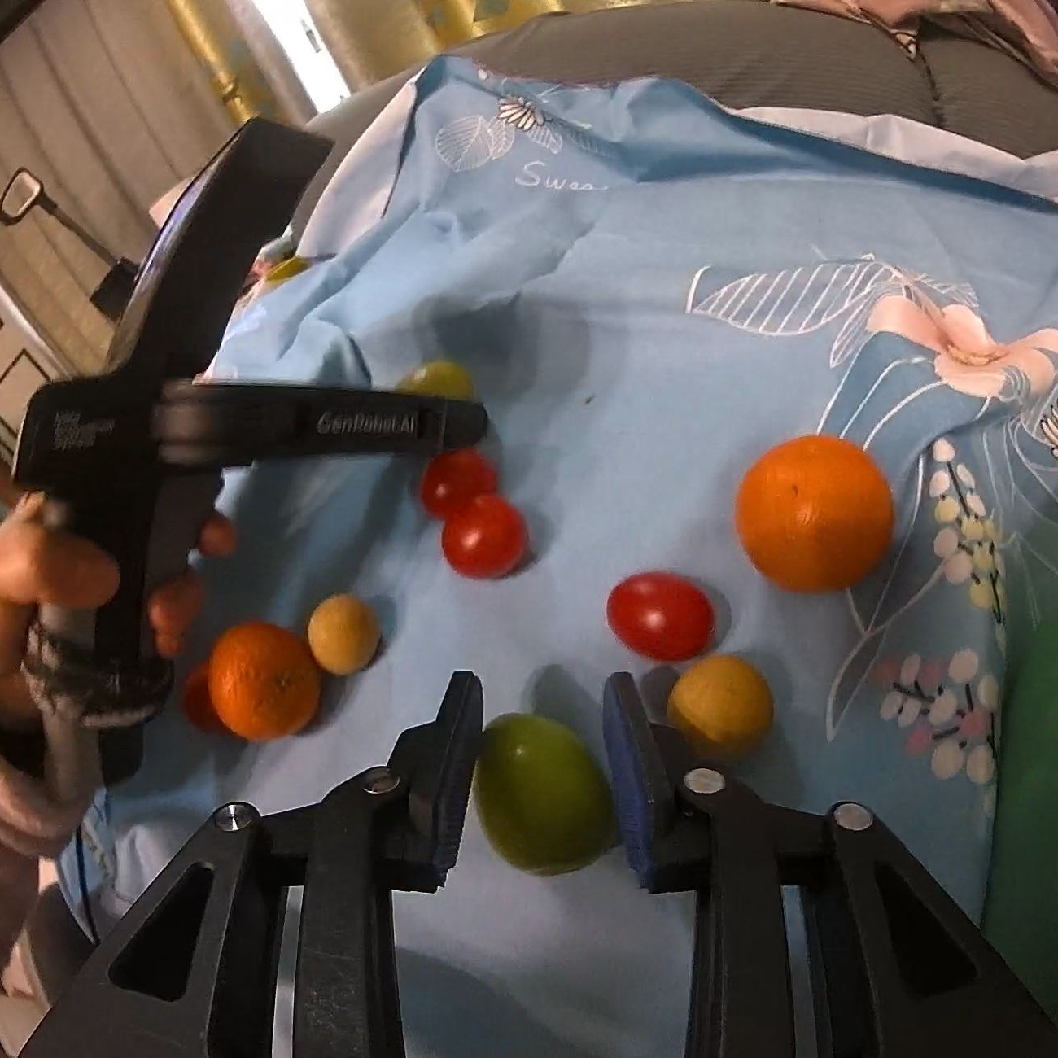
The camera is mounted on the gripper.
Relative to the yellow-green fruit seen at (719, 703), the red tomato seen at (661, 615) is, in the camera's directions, 0.4 inches left, 0.7 inches up and 0.7 inches forward.
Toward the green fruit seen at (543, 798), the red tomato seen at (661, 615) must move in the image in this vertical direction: down.
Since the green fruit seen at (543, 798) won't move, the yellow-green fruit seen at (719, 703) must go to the left in the image to meet it.
